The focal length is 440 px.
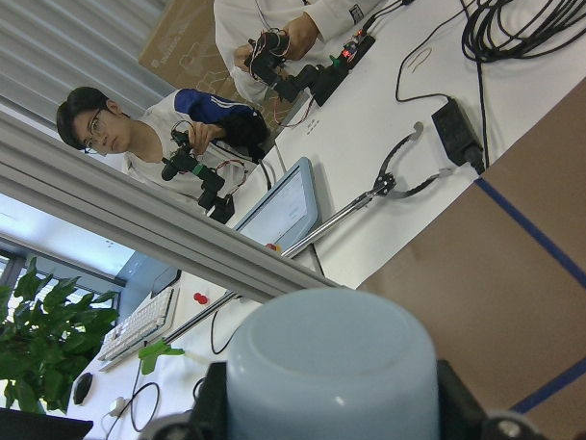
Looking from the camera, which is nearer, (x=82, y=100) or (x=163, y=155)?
(x=82, y=100)

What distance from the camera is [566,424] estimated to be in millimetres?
361

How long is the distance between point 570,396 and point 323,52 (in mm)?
1151

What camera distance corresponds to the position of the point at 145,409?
3.618 ft

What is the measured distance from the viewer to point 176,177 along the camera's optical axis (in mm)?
1498

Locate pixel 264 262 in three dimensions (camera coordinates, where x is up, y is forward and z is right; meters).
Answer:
(-0.049, 0.513, -0.033)

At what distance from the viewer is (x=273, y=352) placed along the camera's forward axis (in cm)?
11.1

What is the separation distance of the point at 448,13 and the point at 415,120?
239 millimetres

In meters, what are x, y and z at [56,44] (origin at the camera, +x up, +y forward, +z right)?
(1.149, 2.916, -1.551)

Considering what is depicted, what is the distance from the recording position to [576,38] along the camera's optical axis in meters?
0.60

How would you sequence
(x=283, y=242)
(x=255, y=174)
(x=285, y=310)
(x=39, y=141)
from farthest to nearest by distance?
1. (x=255, y=174)
2. (x=283, y=242)
3. (x=39, y=141)
4. (x=285, y=310)

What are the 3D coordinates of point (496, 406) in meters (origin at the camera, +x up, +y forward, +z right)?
(-0.173, 0.410, 0.188)

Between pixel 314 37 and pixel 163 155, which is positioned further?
pixel 163 155

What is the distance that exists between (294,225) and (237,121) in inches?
27.24

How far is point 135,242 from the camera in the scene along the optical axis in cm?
46.0

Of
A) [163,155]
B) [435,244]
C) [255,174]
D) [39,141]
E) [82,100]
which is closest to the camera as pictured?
[39,141]

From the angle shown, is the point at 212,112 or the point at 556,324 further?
the point at 212,112

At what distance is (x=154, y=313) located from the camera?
49.37 inches

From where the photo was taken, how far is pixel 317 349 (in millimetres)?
110

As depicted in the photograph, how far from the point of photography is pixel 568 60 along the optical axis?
1.967 feet

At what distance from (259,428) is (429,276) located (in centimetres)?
45.4

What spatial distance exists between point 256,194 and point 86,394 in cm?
92.5

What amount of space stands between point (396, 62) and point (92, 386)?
1.33 metres
